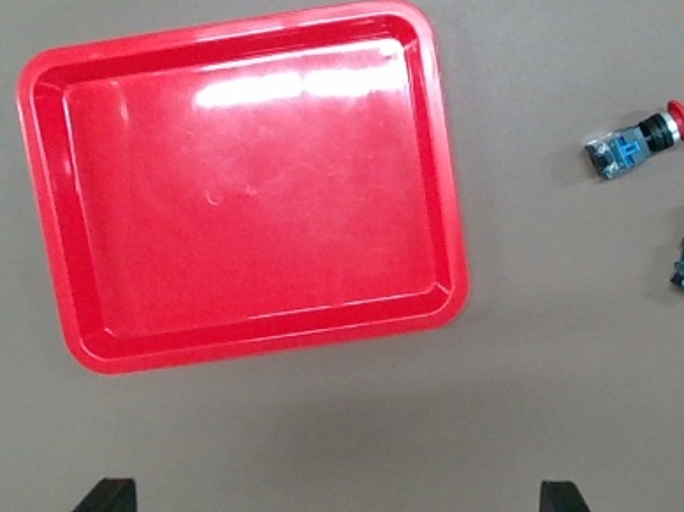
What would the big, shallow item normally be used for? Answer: Holding or carrying things
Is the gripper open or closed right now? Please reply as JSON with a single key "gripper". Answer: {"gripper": "open"}
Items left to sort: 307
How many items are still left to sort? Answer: 307 items
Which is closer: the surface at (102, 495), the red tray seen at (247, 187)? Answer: The surface at (102, 495)
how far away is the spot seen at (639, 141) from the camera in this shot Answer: 0.525m
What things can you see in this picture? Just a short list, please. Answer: Red tray, push-button switch, part of another object, gripper fingers, grey surface
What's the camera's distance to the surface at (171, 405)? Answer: 0.607m
